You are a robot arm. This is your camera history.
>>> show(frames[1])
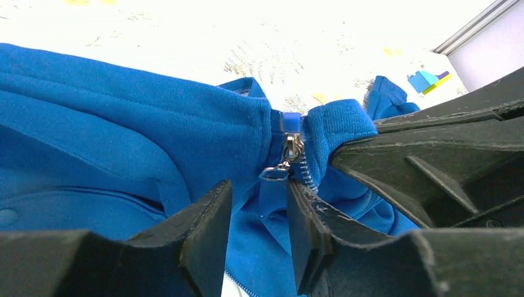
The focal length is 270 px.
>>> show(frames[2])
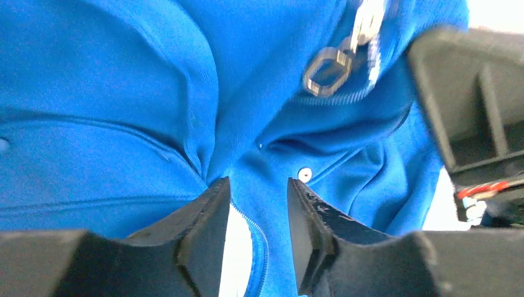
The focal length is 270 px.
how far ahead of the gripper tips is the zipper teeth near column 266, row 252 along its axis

Around 0.02 m.

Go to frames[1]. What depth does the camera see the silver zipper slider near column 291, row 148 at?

Around 0.13 m.

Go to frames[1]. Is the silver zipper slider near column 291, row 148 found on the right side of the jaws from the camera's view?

Yes.

